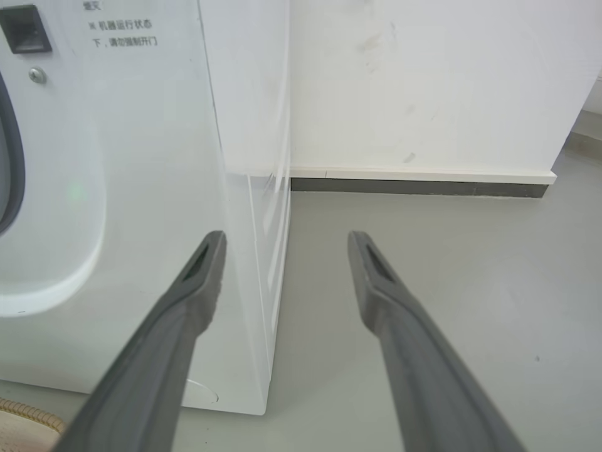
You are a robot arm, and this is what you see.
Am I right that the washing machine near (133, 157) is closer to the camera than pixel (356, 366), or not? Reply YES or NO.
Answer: YES
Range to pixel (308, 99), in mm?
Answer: 723 millimeters
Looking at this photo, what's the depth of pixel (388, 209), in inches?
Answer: 32.1 inches
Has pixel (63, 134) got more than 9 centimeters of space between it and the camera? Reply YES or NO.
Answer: YES
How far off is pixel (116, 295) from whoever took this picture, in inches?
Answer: 9.9 inches
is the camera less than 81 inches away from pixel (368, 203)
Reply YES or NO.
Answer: YES
